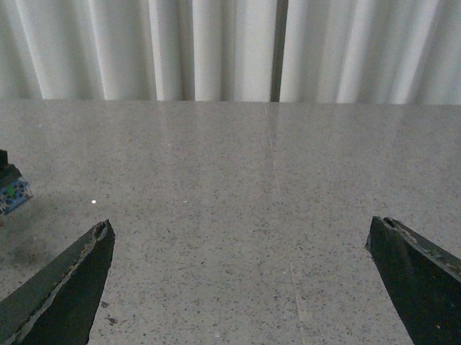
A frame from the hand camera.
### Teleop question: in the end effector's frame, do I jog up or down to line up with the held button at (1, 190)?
down

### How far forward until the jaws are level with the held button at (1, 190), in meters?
0.16

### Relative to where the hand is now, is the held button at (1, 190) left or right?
left

